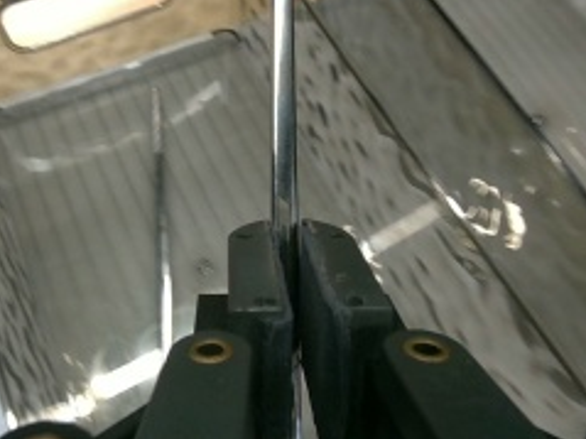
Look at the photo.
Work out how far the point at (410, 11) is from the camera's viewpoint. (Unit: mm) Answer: 240 mm
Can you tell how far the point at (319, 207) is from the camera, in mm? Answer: 260 mm
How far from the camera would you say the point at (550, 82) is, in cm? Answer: 31.5 cm
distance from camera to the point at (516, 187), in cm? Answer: 21.9 cm
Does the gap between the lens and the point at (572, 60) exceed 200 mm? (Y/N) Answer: Y
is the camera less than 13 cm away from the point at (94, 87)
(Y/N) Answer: N
